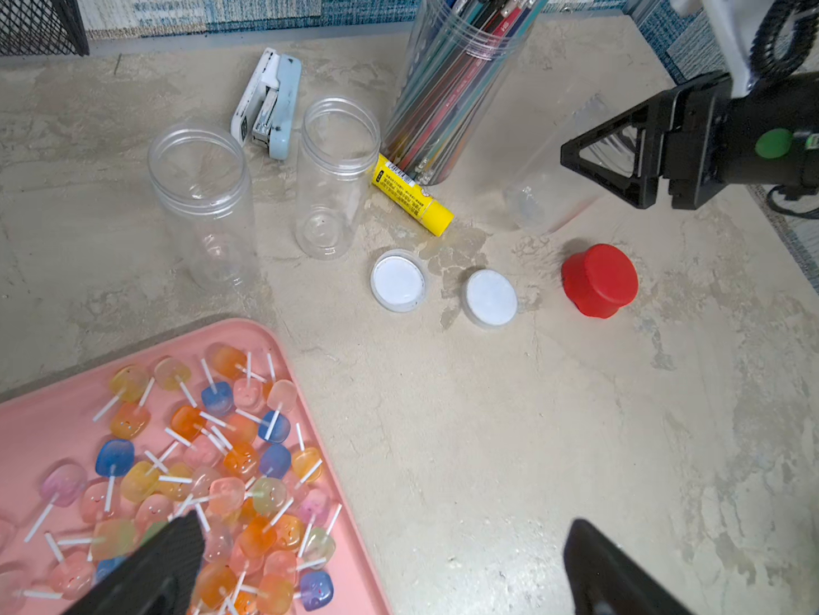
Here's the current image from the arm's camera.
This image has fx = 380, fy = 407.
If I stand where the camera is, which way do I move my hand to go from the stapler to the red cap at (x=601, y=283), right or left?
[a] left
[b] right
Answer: b
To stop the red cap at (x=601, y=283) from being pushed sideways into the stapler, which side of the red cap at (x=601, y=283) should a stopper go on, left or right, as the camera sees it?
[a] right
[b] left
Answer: b
